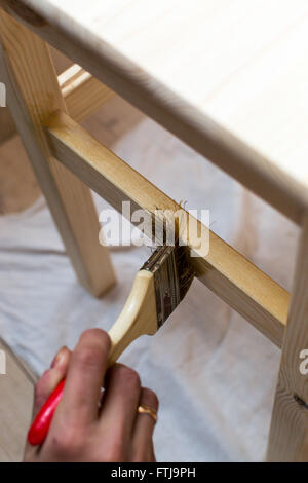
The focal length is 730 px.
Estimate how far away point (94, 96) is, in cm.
62.6
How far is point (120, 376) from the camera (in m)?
0.47
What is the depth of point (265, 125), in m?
0.36
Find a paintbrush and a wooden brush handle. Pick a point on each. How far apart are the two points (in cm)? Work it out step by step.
Paintbrush: pixel (135, 316), depth ≈ 47.8 cm
Wooden brush handle: pixel (120, 340), depth ≈ 47.0 cm
Gap in the image plane ≈ 1.8 cm
Depth gap = 47.8 - 47.0 = 0.8 cm
Total distance = √(gap in the image plane² + depth gap²) = √(1.8² + 0.8²) = 2.0 cm
